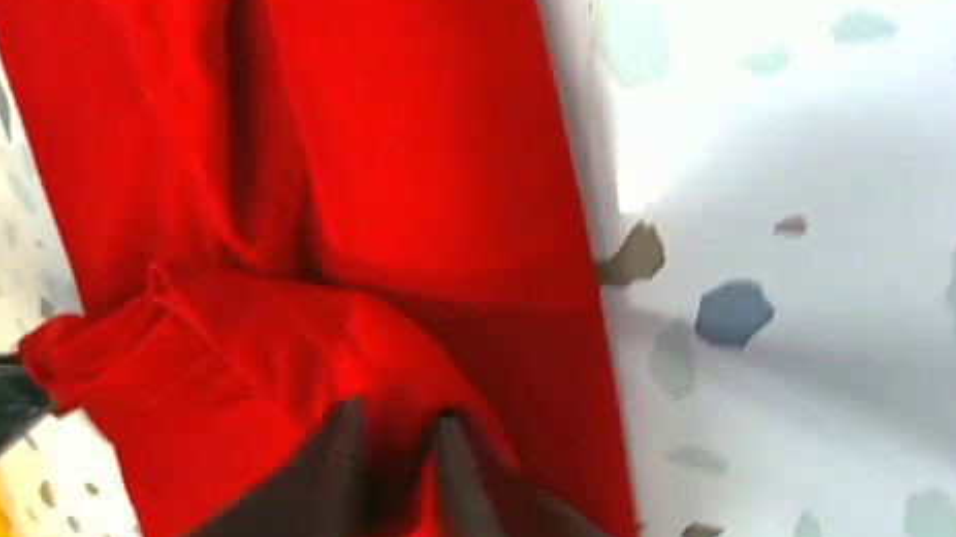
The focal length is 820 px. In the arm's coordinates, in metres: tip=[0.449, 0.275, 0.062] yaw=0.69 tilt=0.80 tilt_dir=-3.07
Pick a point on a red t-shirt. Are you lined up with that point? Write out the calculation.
Red t-shirt: at (347, 56)
Where the gripper would land if it went straight down: (407, 405)
Error right in the picture ≈ -0.033 m
Error up in the picture ≈ 0.058 m
Picture right, in the arm's axes = (cos(yaw), sin(yaw)) = (cos(0.69), sin(0.69)) = (0.771, 0.637)
Picture up, in the arm's axes = (-sin(yaw), cos(yaw)) = (-0.637, 0.771)
Move = error right × picture right + error up × picture up = -0.033 × (0.771, 0.637) + 0.058 × (-0.637, 0.771) = (-0.062, 0.024) m
Target = tip + move = (0.449, 0.275) + (-0.062, 0.024) = (0.387, 0.299) m
Distance to move = √((-0.062)² + 0.024²) = 0.066 m
Lined up (within 0.02 m)? 0.066 ≥ 0.02, so no
